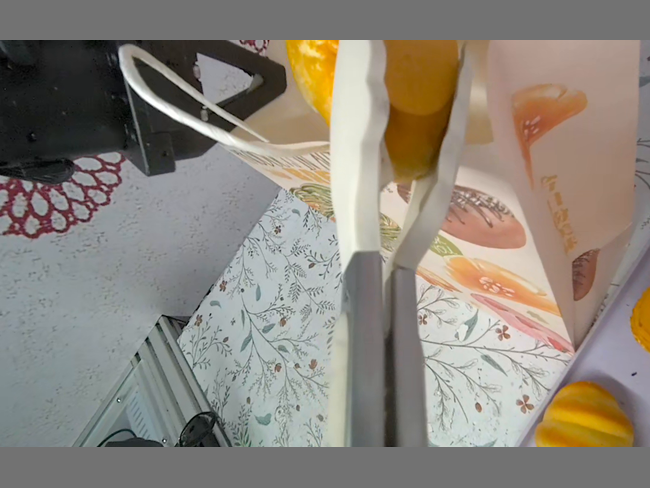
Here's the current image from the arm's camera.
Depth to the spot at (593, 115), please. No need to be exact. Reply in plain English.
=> Seen from the camera, the spot at (593, 115) lies at a depth of 0.18 m.
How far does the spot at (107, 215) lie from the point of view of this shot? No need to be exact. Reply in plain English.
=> The distance from the camera to the spot at (107, 215) is 0.62 m.
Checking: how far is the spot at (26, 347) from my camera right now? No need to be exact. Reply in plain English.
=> The scene depth at the spot at (26, 347) is 0.64 m.
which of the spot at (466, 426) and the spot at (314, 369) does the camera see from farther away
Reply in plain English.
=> In this photo, of the spot at (466, 426) and the spot at (314, 369), the more distant one is the spot at (314, 369).
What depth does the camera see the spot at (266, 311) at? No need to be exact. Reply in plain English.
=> Relative to the camera, the spot at (266, 311) sits at a depth of 0.58 m.
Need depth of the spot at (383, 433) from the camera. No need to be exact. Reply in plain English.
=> The distance between the lens and the spot at (383, 433) is 0.07 m.
